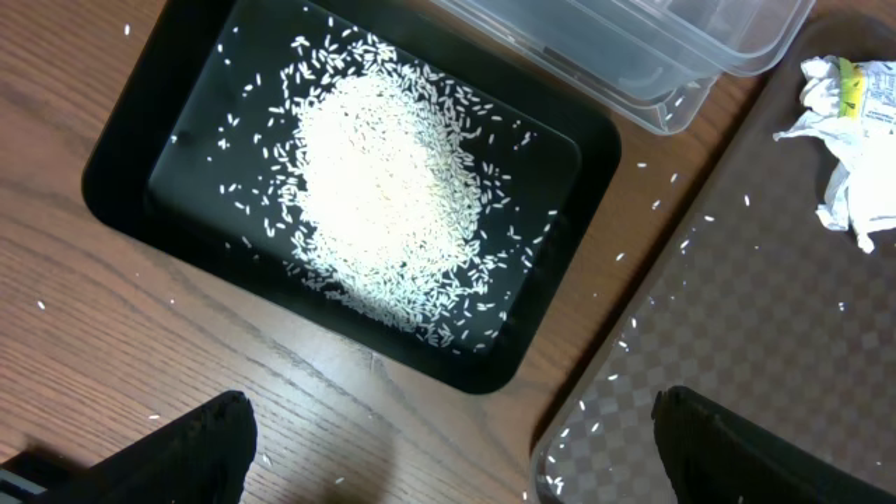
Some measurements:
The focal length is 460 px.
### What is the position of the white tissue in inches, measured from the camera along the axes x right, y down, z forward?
[10.0, -3.1, 11.2]

